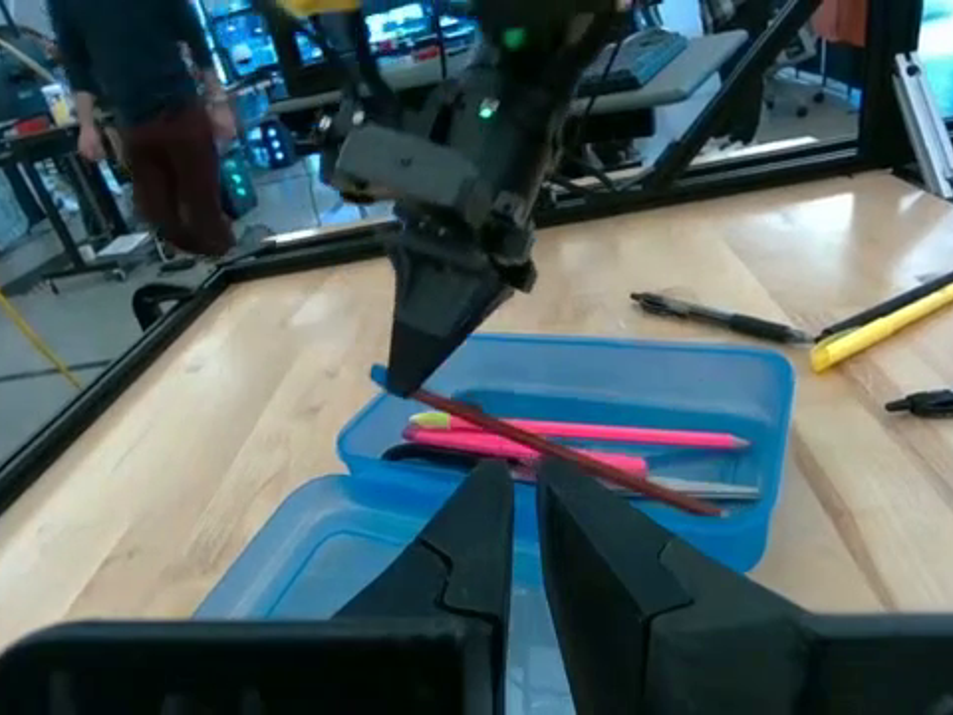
> To push the black pen @ <938, 404> away from the pink pencil @ <606, 433>, which side of the black pen @ <938, 404> does my hand go on, left or right, from the camera's view?
Left.
> Which gripper side, left or right, should face the black pen @ <938, 404> for a sideways push, as the camera sees it?
Right.
